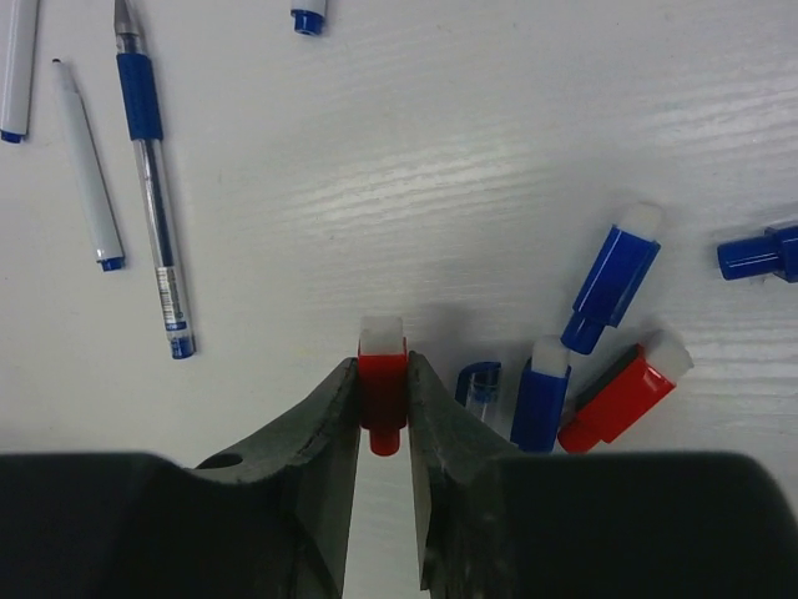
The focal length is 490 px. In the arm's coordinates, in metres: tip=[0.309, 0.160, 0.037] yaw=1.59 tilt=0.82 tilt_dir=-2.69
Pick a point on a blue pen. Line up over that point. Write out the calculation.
Blue pen: at (134, 65)
Spot straight below the gripper: (402, 355)
Error right in the image ≈ -0.096 m
Error up in the image ≈ 0.100 m
Image right, in the arm's axes = (cos(yaw), sin(yaw)) = (cos(1.59), sin(1.59)) = (-0.019, 1.000)
Image up, in the arm's axes = (-sin(yaw), cos(yaw)) = (-1.000, -0.019)
Move = error right × image right + error up × image up = -0.096 × (-0.019, 1.000) + 0.100 × (-1.000, -0.019) = (-0.098, -0.098) m
Goal = tip + move = (0.309, 0.160) + (-0.098, -0.098) = (0.211, 0.062) m
Distance to move = √((-0.098)² + (-0.098)²) = 0.139 m
Lined up before moving (within 0.02 m)? 0.139 ≥ 0.02, so no
